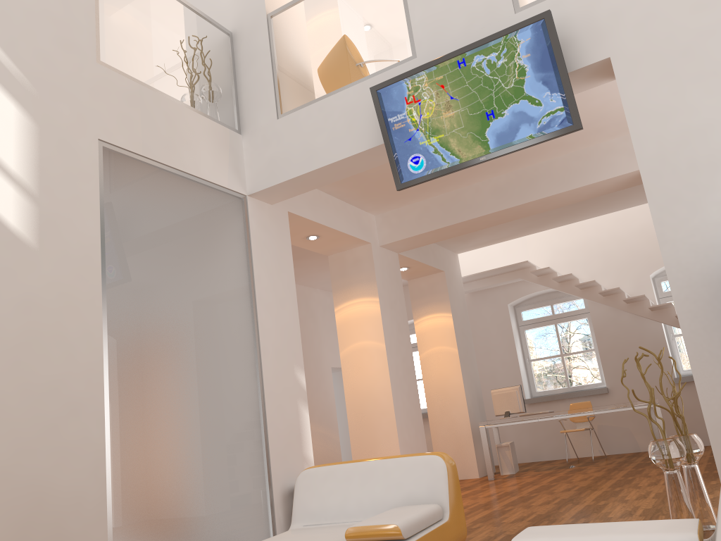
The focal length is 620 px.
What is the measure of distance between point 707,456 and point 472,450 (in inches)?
114

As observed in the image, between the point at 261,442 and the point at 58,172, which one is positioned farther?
the point at 261,442

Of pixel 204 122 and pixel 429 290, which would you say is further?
pixel 429 290

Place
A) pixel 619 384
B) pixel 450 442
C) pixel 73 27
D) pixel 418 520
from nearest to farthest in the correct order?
pixel 418 520 < pixel 73 27 < pixel 450 442 < pixel 619 384

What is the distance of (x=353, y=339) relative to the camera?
7.45 m

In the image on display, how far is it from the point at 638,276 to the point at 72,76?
8535mm

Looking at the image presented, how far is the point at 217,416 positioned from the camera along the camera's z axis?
4.69 meters

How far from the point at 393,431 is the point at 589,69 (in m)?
4.36

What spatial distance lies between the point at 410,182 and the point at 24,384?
2863 mm

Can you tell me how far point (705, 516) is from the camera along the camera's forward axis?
12.1 feet

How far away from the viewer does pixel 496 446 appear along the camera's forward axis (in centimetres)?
876

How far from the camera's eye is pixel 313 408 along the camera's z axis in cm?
1024

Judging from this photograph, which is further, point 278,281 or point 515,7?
point 278,281

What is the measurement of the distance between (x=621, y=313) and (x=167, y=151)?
7677mm

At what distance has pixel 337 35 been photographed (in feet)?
17.7

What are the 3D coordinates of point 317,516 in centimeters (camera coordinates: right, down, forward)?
(-23, 132, 334)

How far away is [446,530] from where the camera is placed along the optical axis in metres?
2.95

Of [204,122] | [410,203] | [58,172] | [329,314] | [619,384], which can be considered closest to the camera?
[58,172]

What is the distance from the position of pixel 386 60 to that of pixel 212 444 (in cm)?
330

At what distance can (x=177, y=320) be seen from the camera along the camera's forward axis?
15.0ft

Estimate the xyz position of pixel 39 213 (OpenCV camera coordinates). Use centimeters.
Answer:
(-195, -35, 379)

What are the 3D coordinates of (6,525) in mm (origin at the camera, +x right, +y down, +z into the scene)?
(-1815, 1310, 3204)

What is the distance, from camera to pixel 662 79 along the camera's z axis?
395 cm
